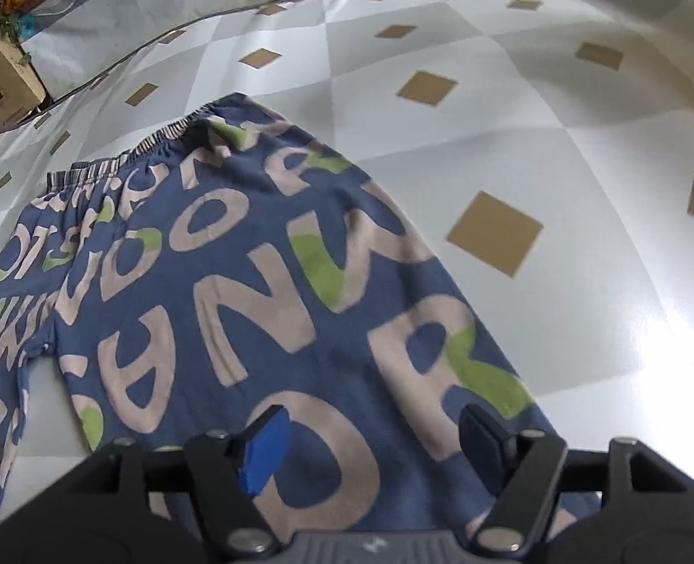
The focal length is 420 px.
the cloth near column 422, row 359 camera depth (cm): 19.3
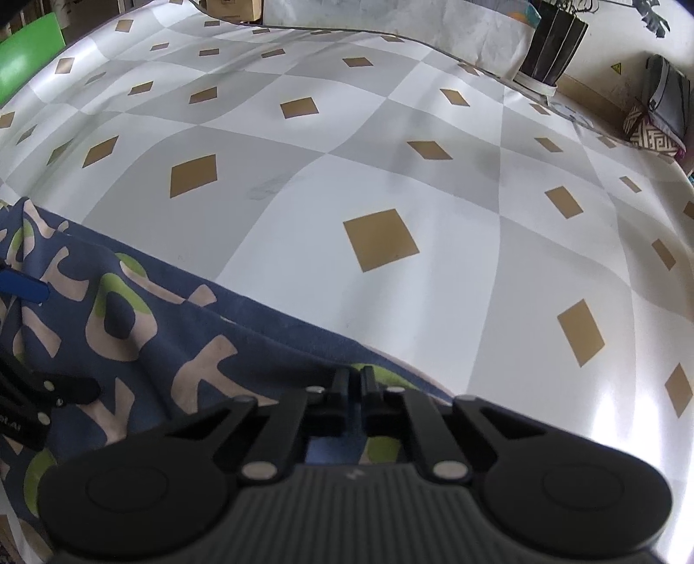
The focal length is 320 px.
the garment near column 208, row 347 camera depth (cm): 17.4
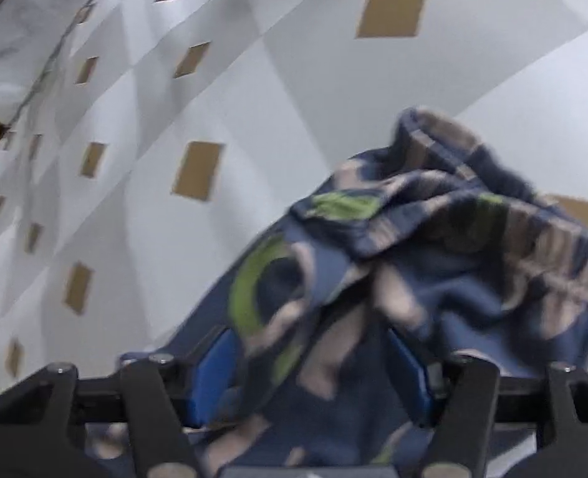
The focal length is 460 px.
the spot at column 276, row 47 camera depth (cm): 32.0
